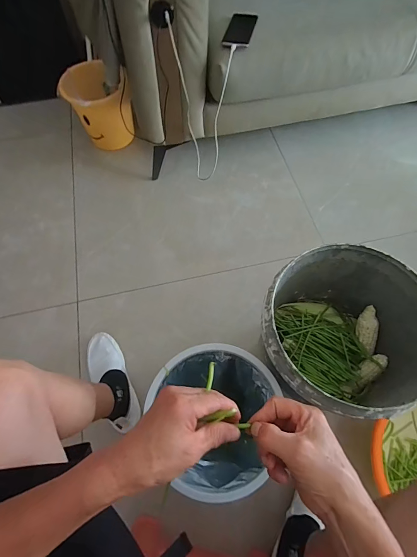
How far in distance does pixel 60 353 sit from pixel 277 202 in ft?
2.75

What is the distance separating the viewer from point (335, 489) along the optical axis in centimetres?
27.2

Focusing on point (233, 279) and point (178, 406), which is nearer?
point (178, 406)

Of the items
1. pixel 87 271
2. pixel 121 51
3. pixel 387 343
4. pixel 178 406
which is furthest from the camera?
pixel 87 271

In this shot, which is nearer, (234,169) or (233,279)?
(233,279)

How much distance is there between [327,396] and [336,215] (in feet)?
2.47

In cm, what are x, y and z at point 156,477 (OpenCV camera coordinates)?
(-4.6, 17.8, 27.6)

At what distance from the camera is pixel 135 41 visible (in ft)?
2.37

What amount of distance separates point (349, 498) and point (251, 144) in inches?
43.50

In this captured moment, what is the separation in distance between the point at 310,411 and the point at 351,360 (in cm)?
42.6

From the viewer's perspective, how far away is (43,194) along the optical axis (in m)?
1.10

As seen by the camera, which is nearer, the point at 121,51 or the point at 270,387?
the point at 270,387

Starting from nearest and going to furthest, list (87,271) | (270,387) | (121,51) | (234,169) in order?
1. (270,387)
2. (121,51)
3. (87,271)
4. (234,169)

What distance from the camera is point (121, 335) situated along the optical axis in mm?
879

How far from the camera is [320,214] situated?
1054mm

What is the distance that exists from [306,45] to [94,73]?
69.8cm

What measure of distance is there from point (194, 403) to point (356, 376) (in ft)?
1.72

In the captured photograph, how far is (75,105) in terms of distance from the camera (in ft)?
3.39

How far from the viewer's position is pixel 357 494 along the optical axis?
271 millimetres

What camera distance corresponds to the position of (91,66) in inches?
40.71

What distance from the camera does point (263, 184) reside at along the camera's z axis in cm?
110.3

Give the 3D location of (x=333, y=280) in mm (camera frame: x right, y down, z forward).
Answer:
(284, 4, 700)

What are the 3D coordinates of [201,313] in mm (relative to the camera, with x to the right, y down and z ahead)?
(-20, 100, 875)
